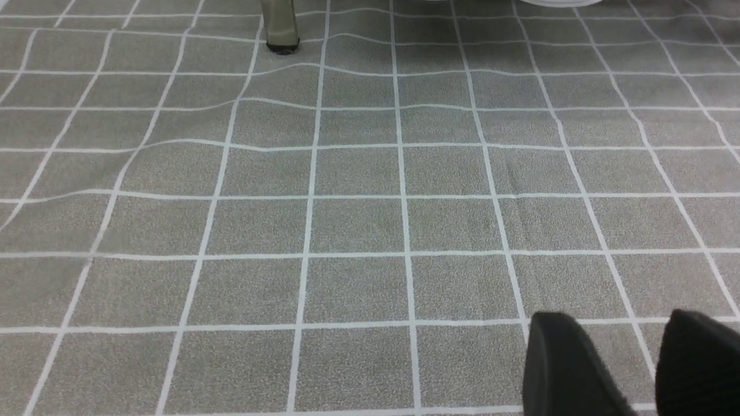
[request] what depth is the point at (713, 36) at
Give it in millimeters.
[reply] That's 430 millimeters.
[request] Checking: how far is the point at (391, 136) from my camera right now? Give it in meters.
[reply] The point at (391, 136) sits about 0.343 meters away.
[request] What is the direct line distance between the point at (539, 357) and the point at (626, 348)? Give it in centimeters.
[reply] Roughly 16.8 centimeters in a straight line.
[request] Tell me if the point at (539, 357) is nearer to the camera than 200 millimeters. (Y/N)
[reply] Y.
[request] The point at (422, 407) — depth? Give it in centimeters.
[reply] Approximately 22.7 centimeters.
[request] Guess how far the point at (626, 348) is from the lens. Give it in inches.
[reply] Roughly 9.7 inches from the viewpoint.
